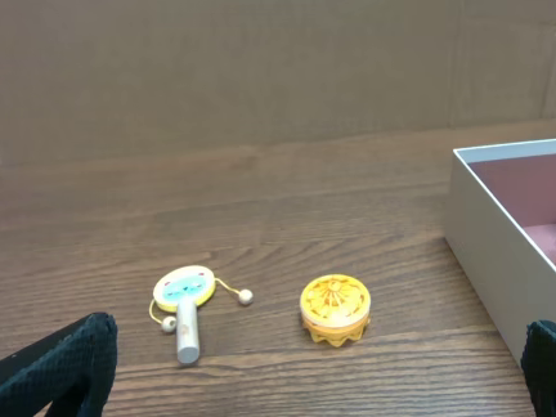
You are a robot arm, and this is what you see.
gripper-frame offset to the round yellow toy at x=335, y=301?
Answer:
right 1.0 centimetres, down 13.7 centimetres and forward 16.6 centimetres
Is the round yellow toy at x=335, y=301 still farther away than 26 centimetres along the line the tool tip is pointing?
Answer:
no
